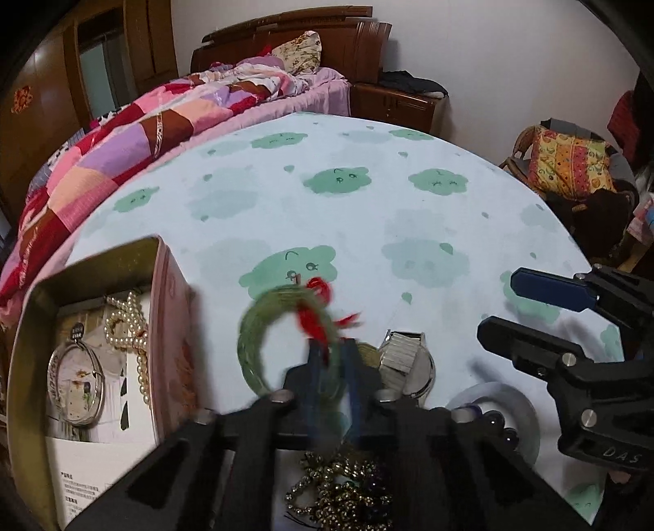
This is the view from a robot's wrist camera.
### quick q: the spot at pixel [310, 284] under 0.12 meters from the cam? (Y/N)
N

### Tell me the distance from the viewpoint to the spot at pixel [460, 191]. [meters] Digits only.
0.224

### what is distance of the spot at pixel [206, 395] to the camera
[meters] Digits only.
0.114

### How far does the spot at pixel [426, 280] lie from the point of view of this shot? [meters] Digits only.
0.161

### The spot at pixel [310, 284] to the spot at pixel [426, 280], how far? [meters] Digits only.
0.078

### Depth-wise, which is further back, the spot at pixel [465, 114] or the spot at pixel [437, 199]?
spot at pixel [465, 114]

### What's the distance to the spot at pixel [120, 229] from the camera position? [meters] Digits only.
0.187

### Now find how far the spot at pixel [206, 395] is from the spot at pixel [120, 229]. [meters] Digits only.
0.201

